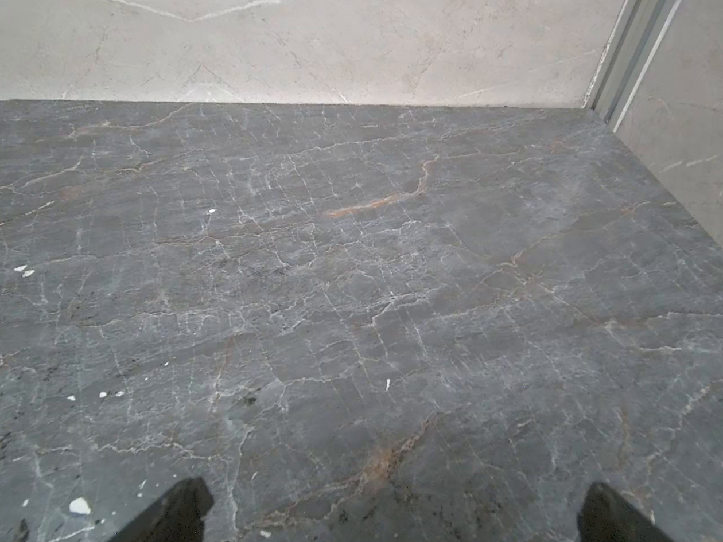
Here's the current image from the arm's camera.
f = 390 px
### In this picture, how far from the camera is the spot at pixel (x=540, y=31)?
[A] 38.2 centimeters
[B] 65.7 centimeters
A

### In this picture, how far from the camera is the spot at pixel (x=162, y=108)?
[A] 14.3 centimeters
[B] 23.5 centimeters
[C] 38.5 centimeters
C

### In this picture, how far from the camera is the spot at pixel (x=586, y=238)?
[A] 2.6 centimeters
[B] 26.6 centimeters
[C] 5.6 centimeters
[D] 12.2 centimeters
B

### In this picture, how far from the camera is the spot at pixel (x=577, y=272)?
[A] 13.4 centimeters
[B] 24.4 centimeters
B

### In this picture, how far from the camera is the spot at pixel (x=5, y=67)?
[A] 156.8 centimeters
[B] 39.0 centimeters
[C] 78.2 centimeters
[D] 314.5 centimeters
B

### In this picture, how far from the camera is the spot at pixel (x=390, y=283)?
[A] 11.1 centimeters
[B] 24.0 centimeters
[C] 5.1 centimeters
B

